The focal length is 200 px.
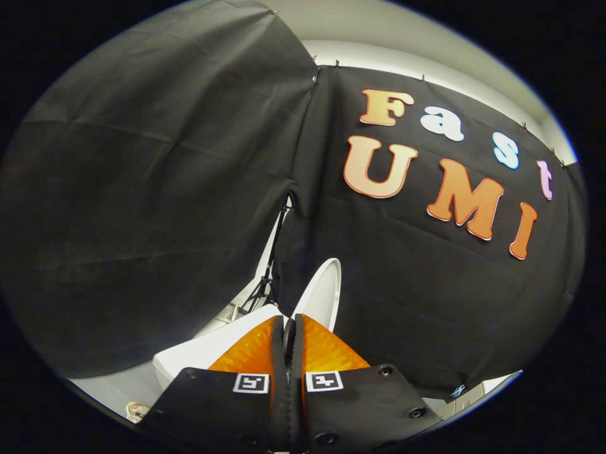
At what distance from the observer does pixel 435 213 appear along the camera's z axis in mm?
818

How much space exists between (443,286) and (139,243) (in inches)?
51.31

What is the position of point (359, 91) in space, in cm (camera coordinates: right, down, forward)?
(38.1, -98.8, 97.0)

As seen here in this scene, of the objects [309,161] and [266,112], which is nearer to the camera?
[266,112]

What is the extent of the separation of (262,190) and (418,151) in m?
0.85

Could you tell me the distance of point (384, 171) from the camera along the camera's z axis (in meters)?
0.94

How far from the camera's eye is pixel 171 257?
667 mm

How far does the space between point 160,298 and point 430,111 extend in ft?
5.73

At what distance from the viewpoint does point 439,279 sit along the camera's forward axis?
79.5 cm

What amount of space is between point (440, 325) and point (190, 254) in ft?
4.23

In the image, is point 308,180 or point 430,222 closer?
point 430,222

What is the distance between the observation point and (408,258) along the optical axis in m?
0.88

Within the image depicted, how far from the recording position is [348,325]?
1.02 metres

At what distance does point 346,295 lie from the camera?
1.04 m

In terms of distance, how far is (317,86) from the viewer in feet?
3.40

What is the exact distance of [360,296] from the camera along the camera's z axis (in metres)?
1.00

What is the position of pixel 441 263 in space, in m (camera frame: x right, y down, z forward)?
(0.673, 0.198, 0.795)

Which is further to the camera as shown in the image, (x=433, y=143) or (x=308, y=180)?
(x=308, y=180)

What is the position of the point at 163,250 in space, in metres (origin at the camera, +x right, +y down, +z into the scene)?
(-0.518, 0.100, 0.626)

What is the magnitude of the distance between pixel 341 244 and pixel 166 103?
107.0 centimetres

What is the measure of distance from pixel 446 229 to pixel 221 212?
1.04 metres
